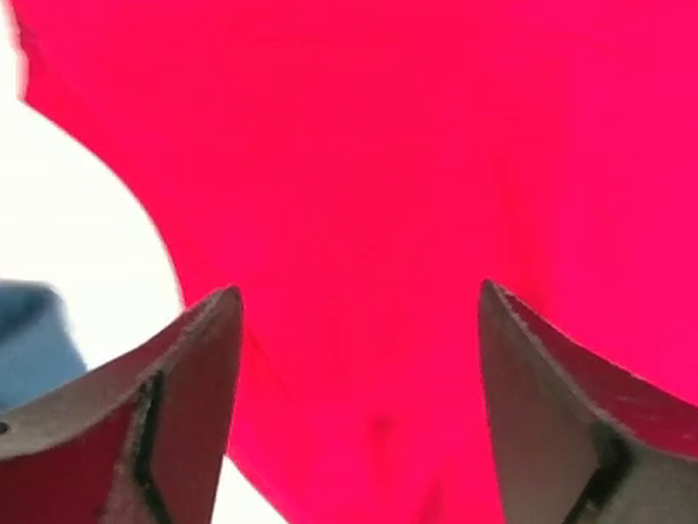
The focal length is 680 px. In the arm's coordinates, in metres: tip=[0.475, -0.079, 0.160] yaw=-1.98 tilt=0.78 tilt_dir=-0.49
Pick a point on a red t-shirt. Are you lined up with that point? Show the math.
Red t-shirt: at (571, 51)
Where the gripper would land if lowered vertically: (334, 223)
Gap right in the picture ≈ 0.101 m
Gap up in the picture ≈ 0.072 m
Picture right, in the arm's axes = (cos(yaw), sin(yaw)) = (cos(-1.98), sin(-1.98)) = (-0.398, -0.917)
Picture up, in the arm's axes = (-sin(yaw), cos(yaw)) = (0.917, -0.398)
Move = gap right * picture right + gap up * picture up = 0.101 * (-0.398, -0.917) + 0.072 * (0.917, -0.398) = (0.026, -0.121) m
New position = tip + move = (0.475, -0.079) + (0.026, -0.121) = (0.501, -0.200) m
Distance to move = sqrt(0.026^2 + (-0.121)^2) = 0.124 m
Lined up (within 0.02 m)? 0.124 >= 0.02, so no
